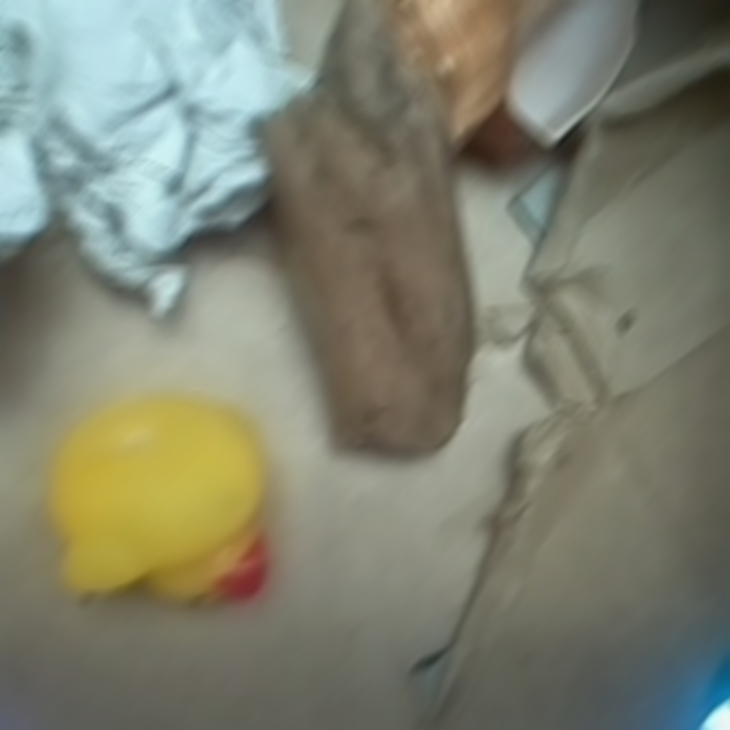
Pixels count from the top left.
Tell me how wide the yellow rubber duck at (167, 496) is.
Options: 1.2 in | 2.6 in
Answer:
1.2 in
